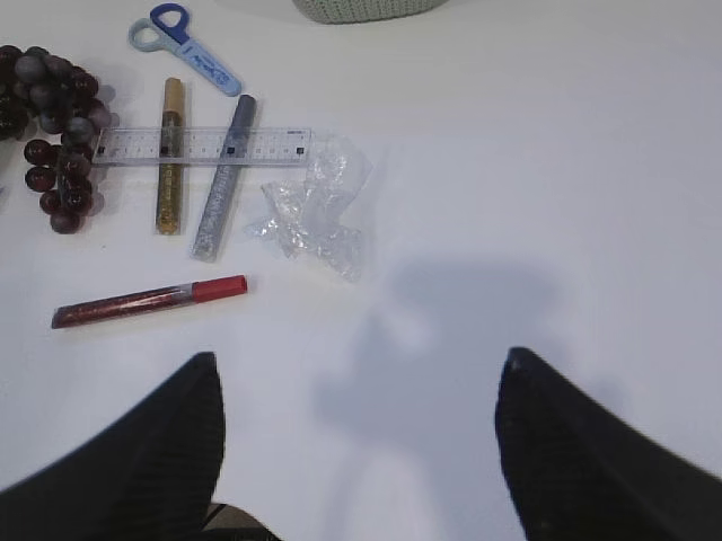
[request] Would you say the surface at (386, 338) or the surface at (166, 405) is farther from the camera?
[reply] the surface at (386, 338)
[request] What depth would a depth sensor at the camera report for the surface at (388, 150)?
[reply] ~0.391 metres
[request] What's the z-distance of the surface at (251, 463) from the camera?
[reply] ~0.324 metres
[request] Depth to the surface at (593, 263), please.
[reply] ~0.341 metres
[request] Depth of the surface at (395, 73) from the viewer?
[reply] ~0.415 metres
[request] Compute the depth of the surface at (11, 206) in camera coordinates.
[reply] ~0.417 metres
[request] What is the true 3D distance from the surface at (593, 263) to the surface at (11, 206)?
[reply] ~0.413 metres
